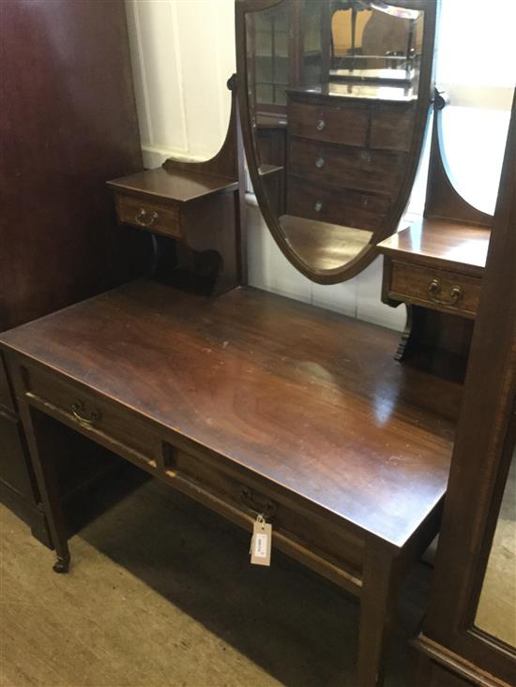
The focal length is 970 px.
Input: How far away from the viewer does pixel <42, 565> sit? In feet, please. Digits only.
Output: 7.7
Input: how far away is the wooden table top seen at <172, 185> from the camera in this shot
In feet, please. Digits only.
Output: 7.1
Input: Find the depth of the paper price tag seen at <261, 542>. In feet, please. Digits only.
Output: 5.6
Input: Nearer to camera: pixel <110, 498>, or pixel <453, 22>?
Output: pixel <453, 22>
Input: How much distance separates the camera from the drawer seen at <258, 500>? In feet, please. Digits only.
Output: 5.6
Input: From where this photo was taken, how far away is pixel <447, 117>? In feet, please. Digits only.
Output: 6.0
